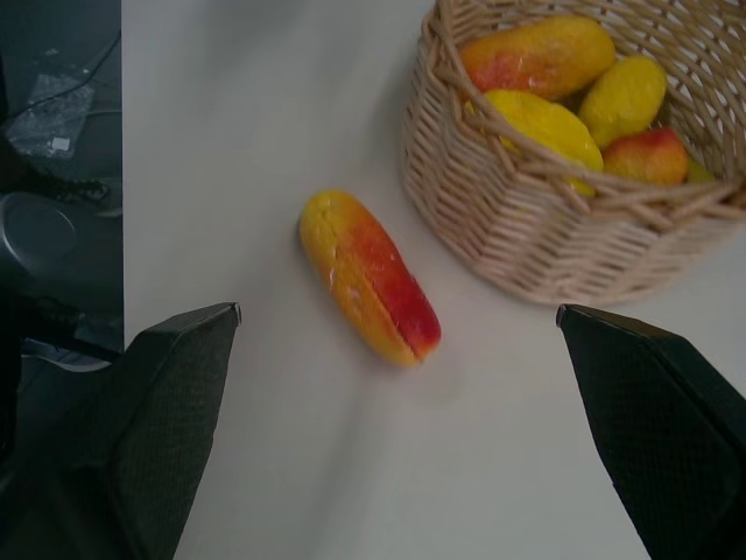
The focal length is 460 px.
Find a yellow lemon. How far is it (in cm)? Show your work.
Position in the image: (623, 102)
Edges: (600, 77), (648, 125)
Apparent size = √((648 - 600)² + (125 - 77)²) = 68 px
True size ≈ 4.1 cm
Depth = focal length · true size / apparent size = 460 · 4.1 / 68 = 27.7 cm
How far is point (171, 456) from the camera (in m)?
0.07
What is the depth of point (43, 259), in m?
0.39
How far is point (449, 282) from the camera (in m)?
0.26
